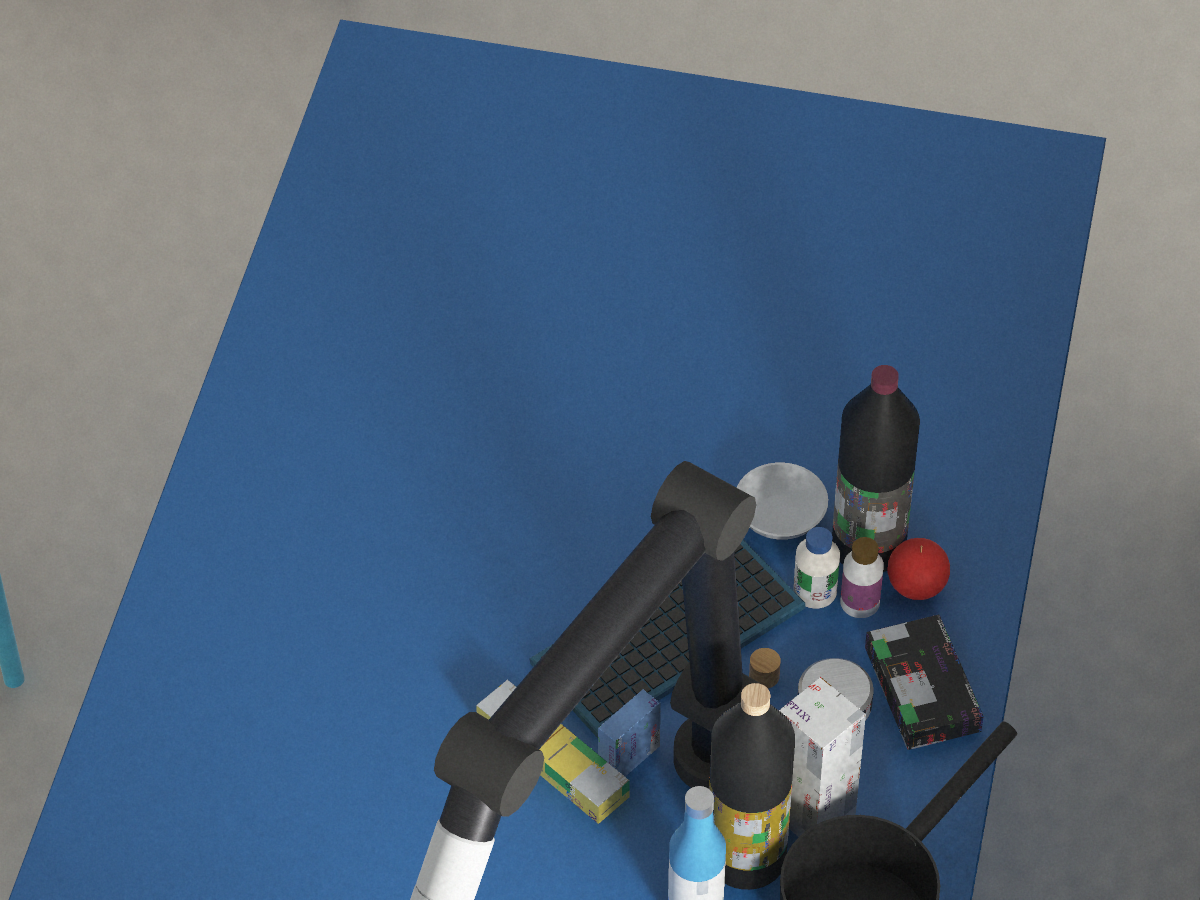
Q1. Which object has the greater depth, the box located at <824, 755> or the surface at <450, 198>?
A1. Out of the box located at <824, 755> and the surface at <450, 198>, the one further from the camera is the surface at <450, 198>.

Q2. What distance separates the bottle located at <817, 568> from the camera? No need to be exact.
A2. From the viewpoint of this photo, the bottle located at <817, 568> is 4.0 m away.

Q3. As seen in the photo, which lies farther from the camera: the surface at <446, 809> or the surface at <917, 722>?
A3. Between the surface at <917, 722> and the surface at <446, 809>, the one that lies farther from the camera is the surface at <917, 722>.

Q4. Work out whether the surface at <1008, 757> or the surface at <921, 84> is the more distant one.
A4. When the surface at <1008, 757> and the surface at <921, 84> are compared by camera distance, the farther is the surface at <921, 84>.

